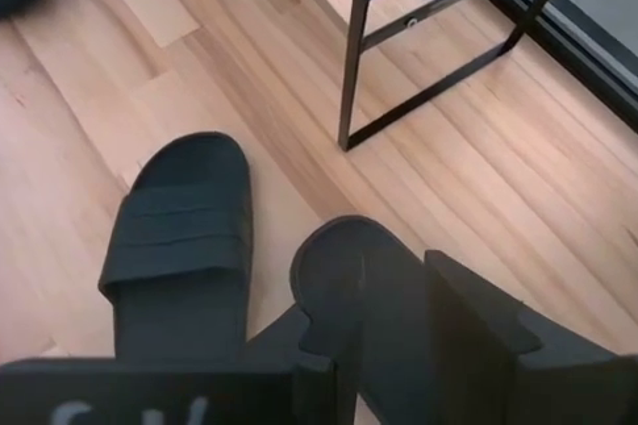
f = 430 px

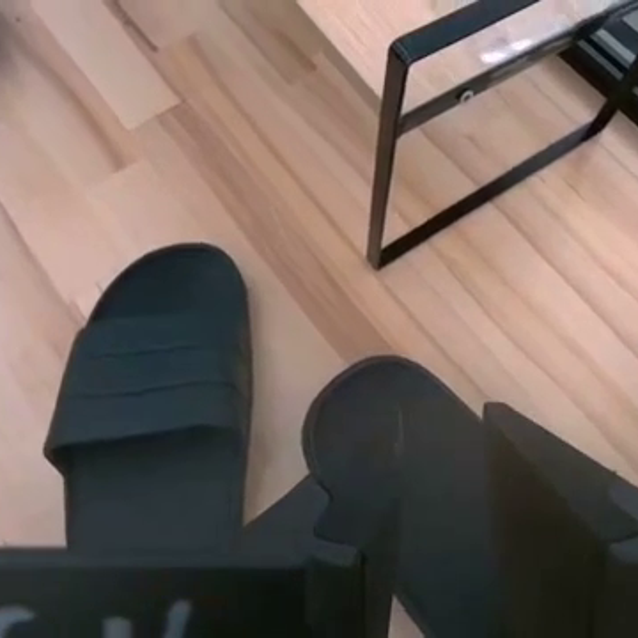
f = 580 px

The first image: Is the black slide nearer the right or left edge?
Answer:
left
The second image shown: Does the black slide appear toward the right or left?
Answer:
left
